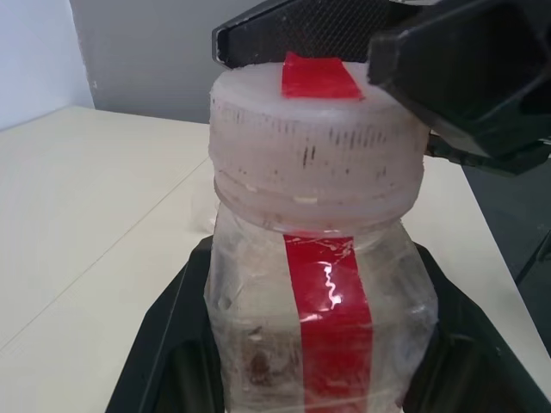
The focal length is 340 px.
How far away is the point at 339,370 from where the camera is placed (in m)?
0.058

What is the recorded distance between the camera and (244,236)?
2.50 inches

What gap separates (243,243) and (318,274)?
15 mm

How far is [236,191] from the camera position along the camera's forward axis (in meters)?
0.060

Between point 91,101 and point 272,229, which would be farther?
point 91,101

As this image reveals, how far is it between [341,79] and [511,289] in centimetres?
35.3

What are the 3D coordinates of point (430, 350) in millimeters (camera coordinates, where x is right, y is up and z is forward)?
(28, -26, 61)

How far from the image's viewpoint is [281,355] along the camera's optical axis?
0.058 metres

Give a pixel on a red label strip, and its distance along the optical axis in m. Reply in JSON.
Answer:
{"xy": [327, 318], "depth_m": 0.055}

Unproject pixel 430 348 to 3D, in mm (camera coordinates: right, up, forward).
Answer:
(28, -25, 60)

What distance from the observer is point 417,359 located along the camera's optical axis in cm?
6.1

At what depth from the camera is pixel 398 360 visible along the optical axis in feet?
0.195

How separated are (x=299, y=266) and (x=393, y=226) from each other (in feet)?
0.069

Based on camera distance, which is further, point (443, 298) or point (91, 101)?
point (91, 101)

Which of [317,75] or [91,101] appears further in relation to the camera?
[91,101]

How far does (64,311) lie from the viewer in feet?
0.905

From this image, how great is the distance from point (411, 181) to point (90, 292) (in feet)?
1.011

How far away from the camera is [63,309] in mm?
277
